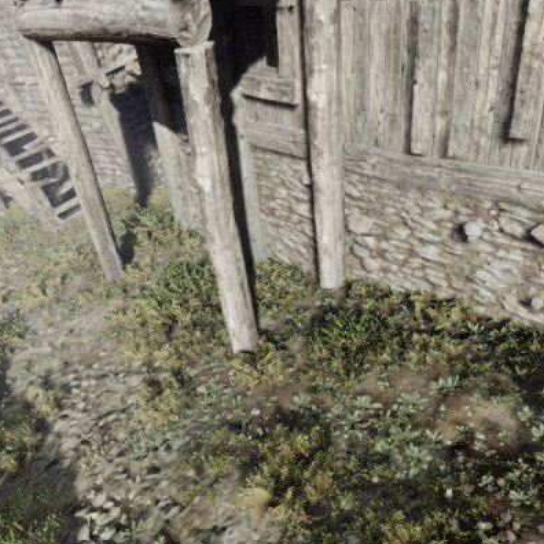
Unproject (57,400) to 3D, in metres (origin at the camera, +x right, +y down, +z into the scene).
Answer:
(-3.61, 2.19, 7.62)

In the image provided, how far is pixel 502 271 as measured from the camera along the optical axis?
5439 millimetres

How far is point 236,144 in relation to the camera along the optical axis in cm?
784

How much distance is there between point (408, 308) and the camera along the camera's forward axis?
260 inches

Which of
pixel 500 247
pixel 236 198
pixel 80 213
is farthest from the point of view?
pixel 80 213

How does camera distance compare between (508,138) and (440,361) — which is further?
(440,361)

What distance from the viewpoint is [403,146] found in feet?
18.7

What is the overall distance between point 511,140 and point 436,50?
4.28 ft

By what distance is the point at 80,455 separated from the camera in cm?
640

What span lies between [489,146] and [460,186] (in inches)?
23.3

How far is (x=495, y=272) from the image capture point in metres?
5.52

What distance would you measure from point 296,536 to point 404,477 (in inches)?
47.6

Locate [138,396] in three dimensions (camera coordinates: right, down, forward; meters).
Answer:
(-2.00, 1.89, 6.72)

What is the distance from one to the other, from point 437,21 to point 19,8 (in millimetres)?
6347

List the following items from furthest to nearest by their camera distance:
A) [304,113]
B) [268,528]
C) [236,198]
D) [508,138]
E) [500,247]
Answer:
[236,198] → [304,113] → [500,247] → [508,138] → [268,528]

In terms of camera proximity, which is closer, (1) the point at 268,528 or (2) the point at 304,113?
(1) the point at 268,528

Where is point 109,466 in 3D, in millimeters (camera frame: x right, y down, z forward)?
(-2172, 2631, 5994)

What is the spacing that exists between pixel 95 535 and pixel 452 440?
4255 mm

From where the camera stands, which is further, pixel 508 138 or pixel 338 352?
pixel 338 352

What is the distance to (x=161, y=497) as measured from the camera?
5.26 metres

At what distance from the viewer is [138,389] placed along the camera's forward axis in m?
6.89

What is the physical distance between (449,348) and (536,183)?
2.22 metres

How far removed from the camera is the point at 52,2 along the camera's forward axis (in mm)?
6338
